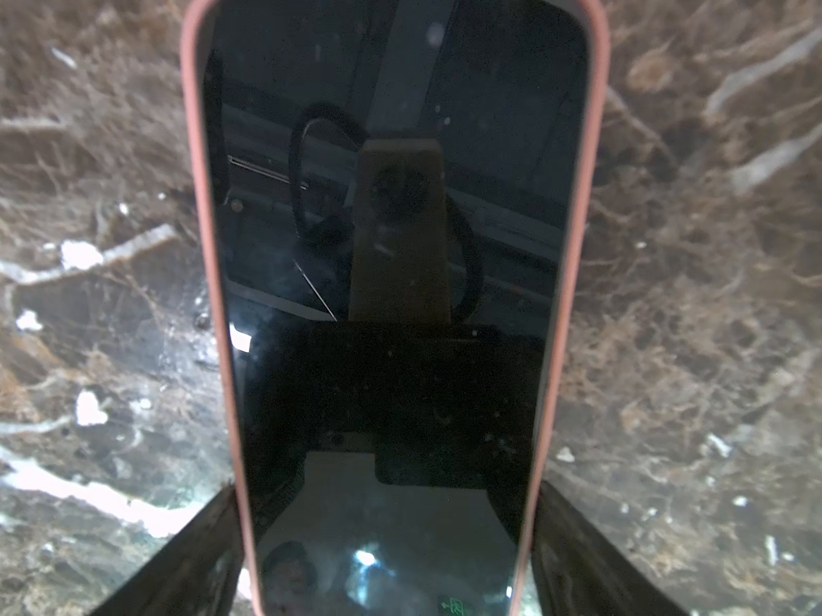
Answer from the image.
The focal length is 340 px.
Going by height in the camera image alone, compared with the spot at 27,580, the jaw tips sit higher.
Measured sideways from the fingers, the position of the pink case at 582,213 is 4.2 cm to the right.
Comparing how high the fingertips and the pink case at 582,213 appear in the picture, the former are lower.
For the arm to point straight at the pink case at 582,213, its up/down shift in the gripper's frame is 7.1 cm up.
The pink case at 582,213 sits 7.4 cm from the camera.
